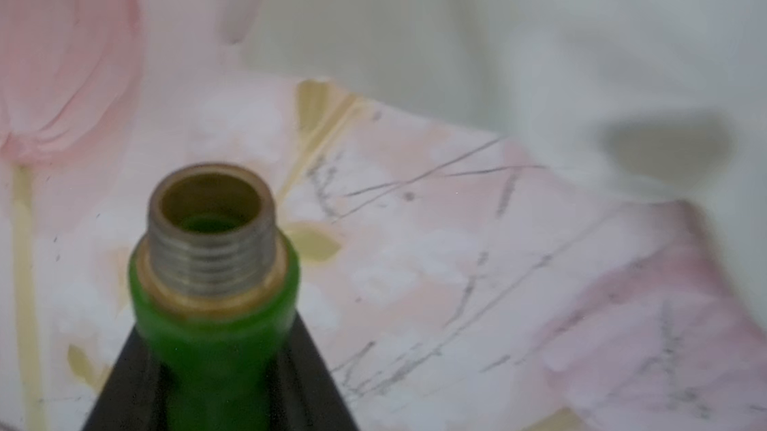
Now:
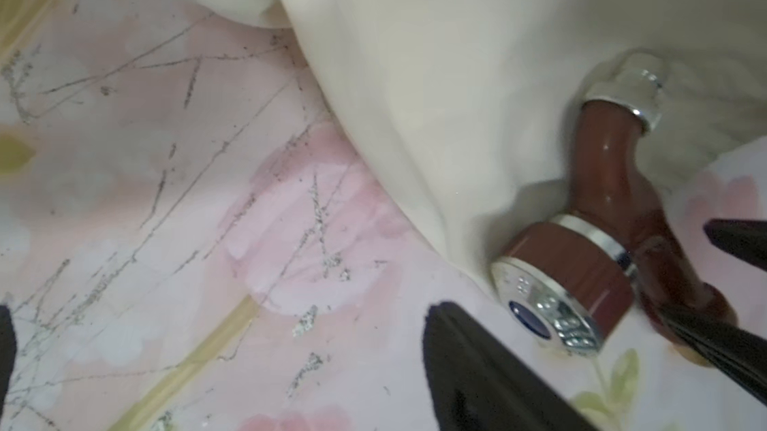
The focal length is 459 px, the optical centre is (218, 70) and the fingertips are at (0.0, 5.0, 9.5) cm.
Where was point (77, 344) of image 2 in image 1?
[383, 411]
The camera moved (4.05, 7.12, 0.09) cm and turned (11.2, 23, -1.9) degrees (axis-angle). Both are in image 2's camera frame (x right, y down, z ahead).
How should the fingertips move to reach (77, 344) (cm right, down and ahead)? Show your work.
Same point in image 1: (383, 411)
Lens distortion: small
With the camera's turn undone = (383, 411) rotated by (-11.2, -23, 1.9) degrees = (189, 550)
Shift in y = 550 - 344 = 206 px
Pixels from centre = 550 - 70 = 480 px
Depth = (focal length * move down - pixels from centre * move ahead) / shift = (459 * 7.12 - 480 * 0.09) / 206 = (3268.08 - 43.2) / 206 = 3224.88 / 206 = 15.7 cm
Right of the camera: about -4.8 cm
Down from the camera: about 8.8 cm
Offset = (right, down, depth) - fingertips = (-4.8, 8.8, 15.7) - (0.0, 5.0, 9.5) = (-4.8, 3.8, 6.2) cm
Is that point where the fingertips would close? no
